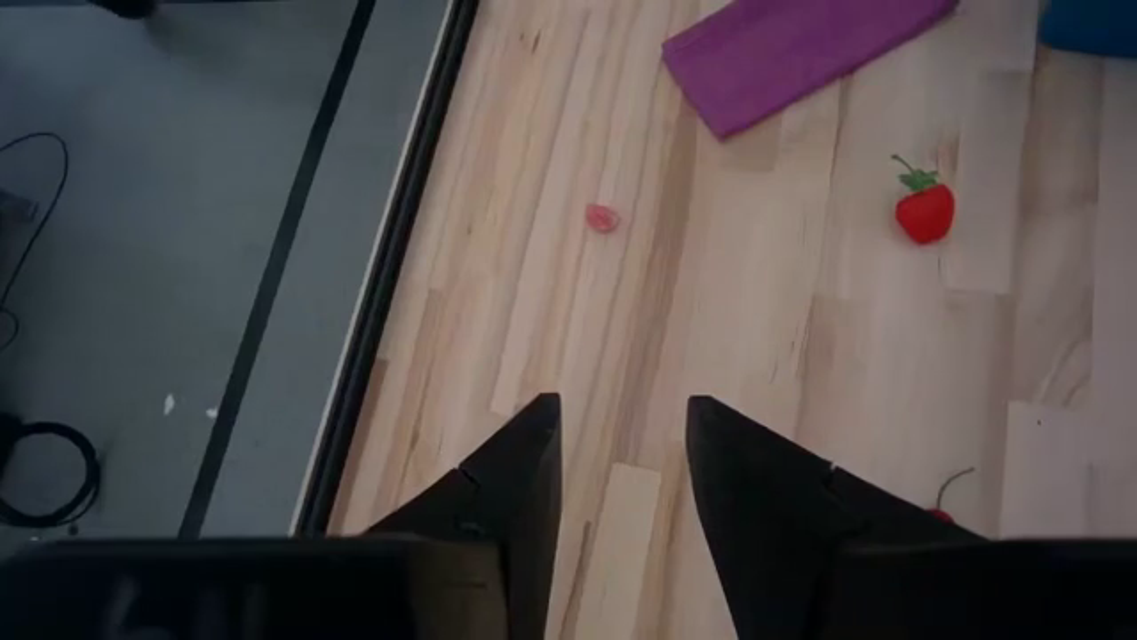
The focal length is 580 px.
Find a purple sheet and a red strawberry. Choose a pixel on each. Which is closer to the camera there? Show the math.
Purple sheet: at (771, 47), depth: about 52.0 cm
Red strawberry: at (926, 210), depth: about 42.8 cm
Compare the depths: 42.8 < 52.0
Closer: red strawberry
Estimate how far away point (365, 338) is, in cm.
55.1
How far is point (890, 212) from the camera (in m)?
0.463
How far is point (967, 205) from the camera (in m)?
0.448
